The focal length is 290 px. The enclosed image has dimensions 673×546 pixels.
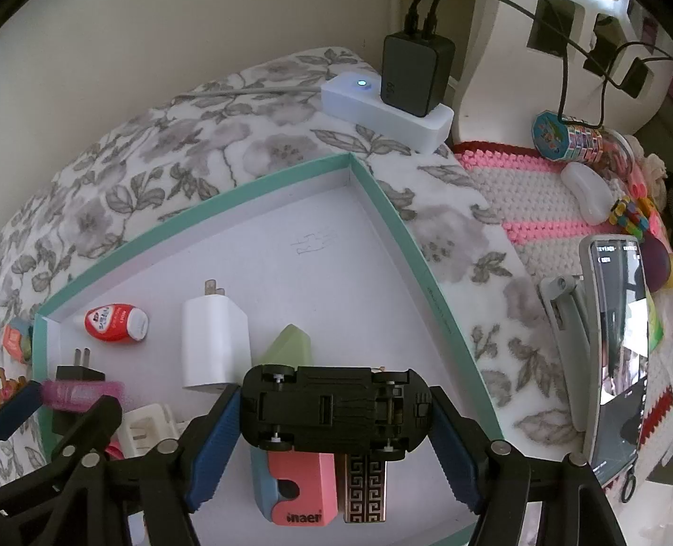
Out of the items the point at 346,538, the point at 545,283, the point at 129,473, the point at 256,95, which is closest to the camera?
the point at 129,473

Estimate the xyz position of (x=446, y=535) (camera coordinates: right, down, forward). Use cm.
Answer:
(6.2, 13.9, 10.0)

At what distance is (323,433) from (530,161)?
0.303m

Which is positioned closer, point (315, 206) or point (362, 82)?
point (315, 206)

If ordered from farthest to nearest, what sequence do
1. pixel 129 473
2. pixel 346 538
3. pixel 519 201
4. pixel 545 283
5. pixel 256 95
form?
pixel 256 95
pixel 519 201
pixel 545 283
pixel 346 538
pixel 129 473

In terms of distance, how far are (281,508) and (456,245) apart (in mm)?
184

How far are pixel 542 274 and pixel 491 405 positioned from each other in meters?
0.125

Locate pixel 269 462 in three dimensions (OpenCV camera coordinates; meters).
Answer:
(-0.031, 0.087, 0.111)

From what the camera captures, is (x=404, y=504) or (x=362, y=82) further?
(x=362, y=82)

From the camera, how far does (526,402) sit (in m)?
0.134

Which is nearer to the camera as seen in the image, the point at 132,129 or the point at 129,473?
the point at 129,473

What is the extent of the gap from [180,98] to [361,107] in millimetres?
261

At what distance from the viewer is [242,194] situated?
17.6 cm

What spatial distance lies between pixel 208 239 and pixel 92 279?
10.1cm

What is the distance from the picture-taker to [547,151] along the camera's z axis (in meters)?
0.226

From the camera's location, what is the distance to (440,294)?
0.136 meters

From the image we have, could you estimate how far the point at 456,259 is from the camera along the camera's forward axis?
0.176m

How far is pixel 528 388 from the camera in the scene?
138mm

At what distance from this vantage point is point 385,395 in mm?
99

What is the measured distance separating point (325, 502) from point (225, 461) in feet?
0.189

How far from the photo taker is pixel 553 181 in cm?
22.9

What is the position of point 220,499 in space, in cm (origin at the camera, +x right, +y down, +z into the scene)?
(-6.6, 12.5, 11.7)

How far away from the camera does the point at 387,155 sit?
219mm
